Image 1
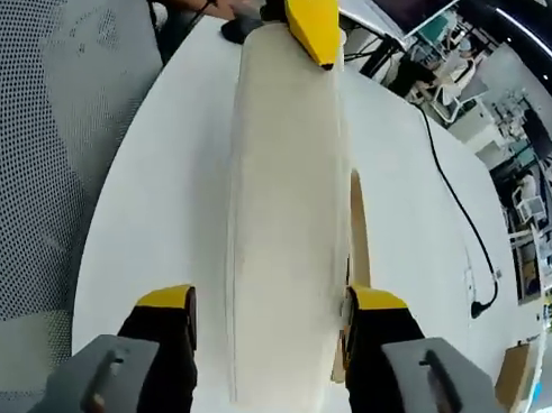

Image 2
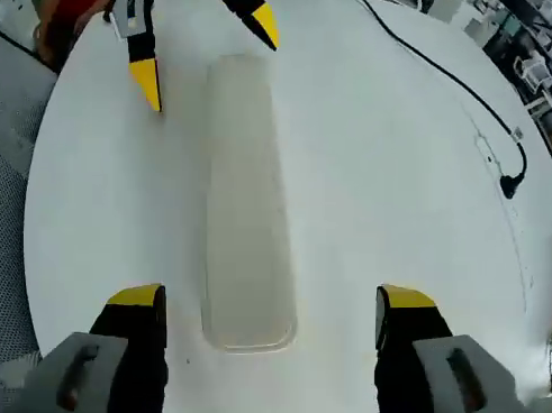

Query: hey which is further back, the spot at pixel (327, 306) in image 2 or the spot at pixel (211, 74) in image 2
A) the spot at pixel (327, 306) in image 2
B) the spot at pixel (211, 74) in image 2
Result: B
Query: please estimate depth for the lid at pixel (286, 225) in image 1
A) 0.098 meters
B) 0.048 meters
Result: A
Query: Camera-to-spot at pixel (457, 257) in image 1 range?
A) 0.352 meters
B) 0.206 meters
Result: A
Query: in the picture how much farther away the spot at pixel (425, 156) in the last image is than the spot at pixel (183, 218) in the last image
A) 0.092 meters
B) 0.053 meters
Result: B
